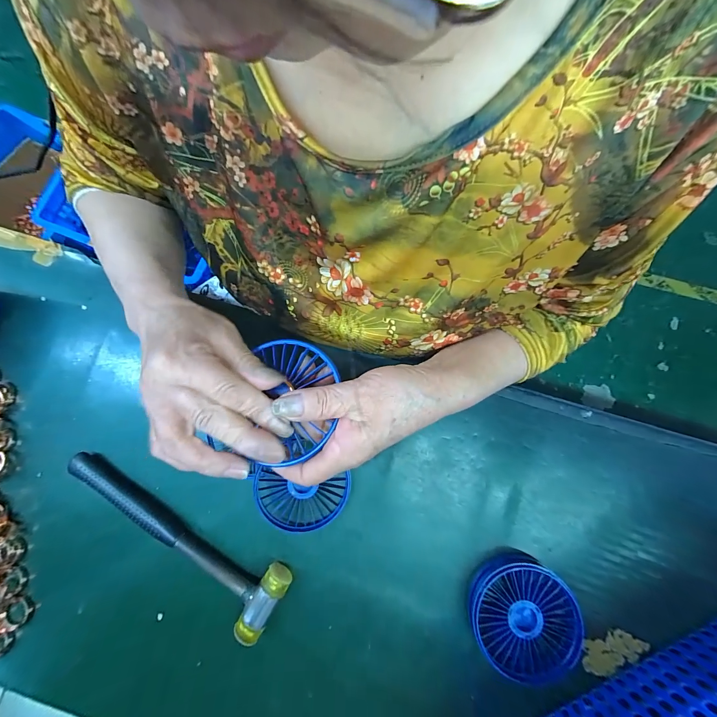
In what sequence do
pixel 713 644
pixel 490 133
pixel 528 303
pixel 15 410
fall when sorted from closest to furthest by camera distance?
1. pixel 490 133
2. pixel 528 303
3. pixel 713 644
4. pixel 15 410

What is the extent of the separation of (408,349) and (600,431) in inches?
8.56

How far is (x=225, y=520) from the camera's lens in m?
0.305

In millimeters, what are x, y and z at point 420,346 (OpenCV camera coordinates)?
(53, -11, 266)

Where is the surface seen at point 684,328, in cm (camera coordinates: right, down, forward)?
(102.0, -9.3, 97.3)

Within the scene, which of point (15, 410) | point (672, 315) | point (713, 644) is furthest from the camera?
point (672, 315)

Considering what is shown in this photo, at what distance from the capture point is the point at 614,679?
0.265m

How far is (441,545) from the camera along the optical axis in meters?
0.292

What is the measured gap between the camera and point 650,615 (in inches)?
11.24

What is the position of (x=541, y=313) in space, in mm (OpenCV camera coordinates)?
(157, -38, 266)

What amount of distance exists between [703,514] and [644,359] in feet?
2.931

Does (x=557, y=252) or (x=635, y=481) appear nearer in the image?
(x=557, y=252)

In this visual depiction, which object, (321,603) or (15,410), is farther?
(15,410)

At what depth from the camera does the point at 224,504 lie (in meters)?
0.312

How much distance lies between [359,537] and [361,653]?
9.7cm

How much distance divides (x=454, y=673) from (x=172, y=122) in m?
0.463

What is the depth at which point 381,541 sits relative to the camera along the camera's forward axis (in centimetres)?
30.0

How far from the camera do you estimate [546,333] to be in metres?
0.263

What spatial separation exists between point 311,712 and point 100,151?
1.639ft

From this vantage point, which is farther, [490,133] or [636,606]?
[636,606]

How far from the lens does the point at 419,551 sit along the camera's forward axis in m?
0.293

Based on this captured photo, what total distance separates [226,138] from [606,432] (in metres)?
0.401

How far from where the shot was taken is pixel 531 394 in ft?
1.066
